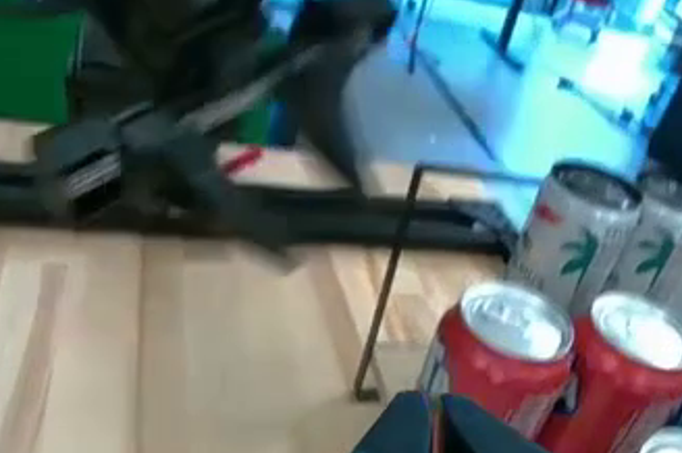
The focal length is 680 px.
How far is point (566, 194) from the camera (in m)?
0.366
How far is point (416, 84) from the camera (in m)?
3.639
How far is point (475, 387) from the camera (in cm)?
30.0
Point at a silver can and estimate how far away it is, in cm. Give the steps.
Pixel: (583, 221)
Opposite edges: (532, 213), (618, 255)
Apparent size = sqrt((618 - 532)^2 + (255 - 213)^2) = 96 px
Actual size ≈ 5.3 cm
Depth = focal length * actual size / apparent size = 680 * 5.3 / 96 = 37.5 cm
